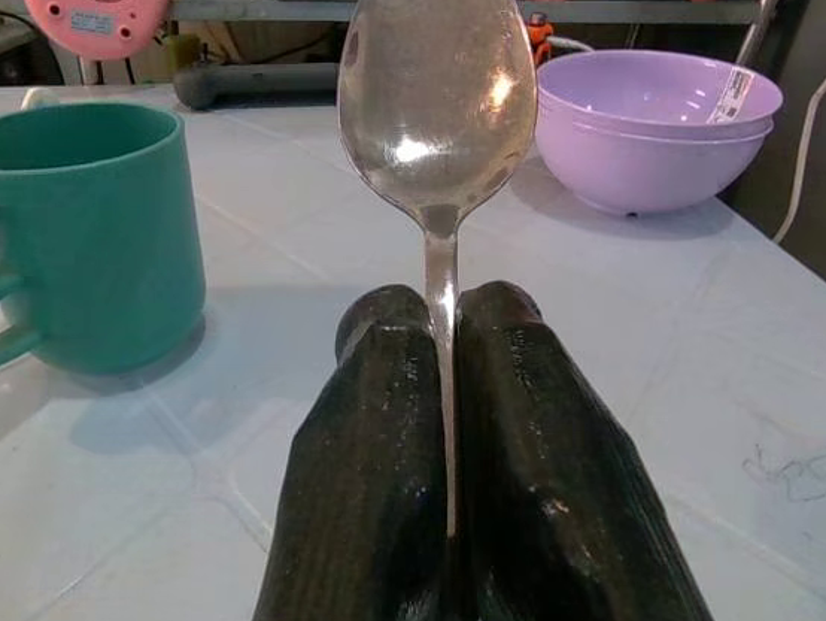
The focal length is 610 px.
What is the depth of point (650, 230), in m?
0.364
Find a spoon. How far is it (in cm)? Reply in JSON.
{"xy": [436, 76], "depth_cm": 12.0}
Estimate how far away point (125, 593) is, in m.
0.166
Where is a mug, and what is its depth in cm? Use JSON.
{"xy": [75, 208], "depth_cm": 18.8}
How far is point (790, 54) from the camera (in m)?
0.614
